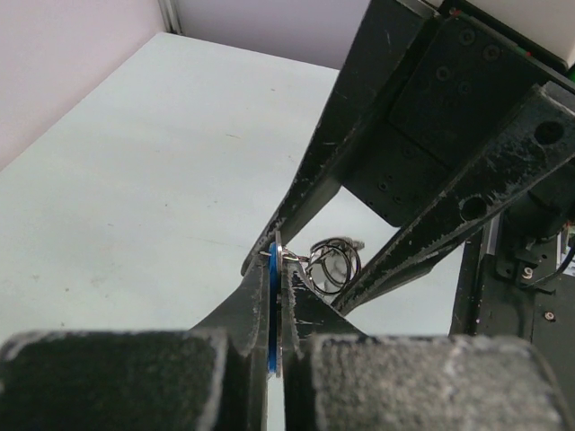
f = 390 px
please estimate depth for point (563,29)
5 inches.
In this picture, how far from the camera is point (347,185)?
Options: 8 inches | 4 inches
8 inches
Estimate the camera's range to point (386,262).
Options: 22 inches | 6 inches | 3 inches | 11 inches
6 inches
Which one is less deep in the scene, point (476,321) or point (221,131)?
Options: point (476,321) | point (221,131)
point (476,321)
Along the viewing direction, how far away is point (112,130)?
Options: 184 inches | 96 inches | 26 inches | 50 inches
26 inches
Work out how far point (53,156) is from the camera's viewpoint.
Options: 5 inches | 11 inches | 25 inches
25 inches
